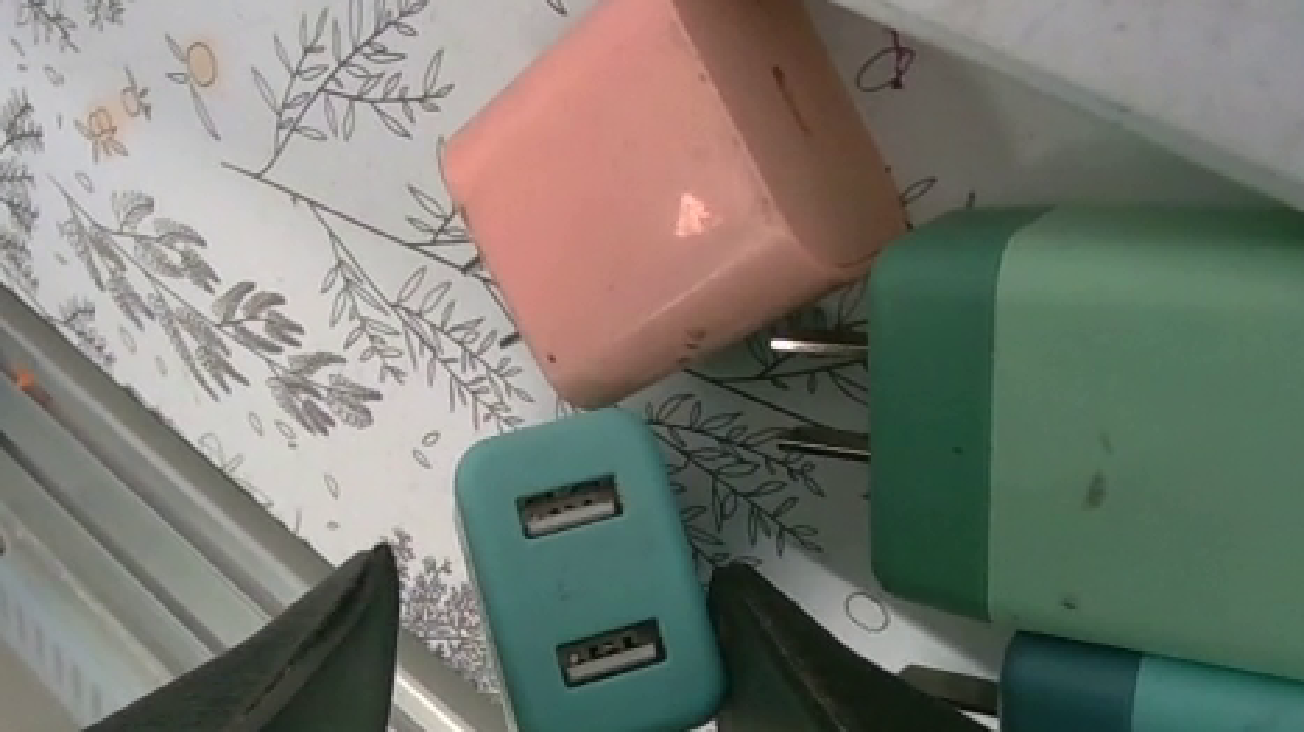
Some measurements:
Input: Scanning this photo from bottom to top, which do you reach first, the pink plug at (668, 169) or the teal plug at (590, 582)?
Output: the teal plug
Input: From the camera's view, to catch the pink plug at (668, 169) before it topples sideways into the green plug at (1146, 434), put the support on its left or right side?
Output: right
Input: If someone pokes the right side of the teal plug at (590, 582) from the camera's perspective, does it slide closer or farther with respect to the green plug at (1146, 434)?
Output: farther
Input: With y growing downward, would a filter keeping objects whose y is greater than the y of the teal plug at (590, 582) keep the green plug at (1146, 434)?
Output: no
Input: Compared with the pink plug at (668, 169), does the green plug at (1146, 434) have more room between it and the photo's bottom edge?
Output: no
